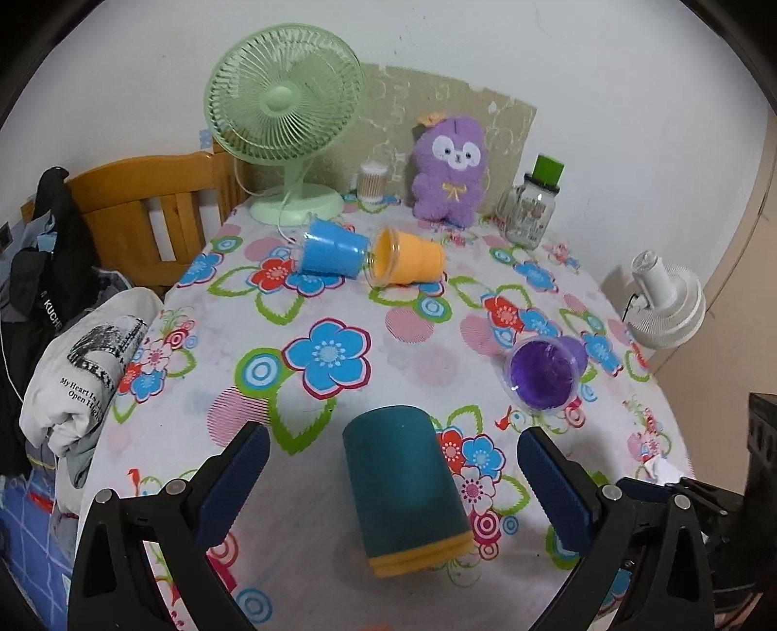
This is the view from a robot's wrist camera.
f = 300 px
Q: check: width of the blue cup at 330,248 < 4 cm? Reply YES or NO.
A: NO.
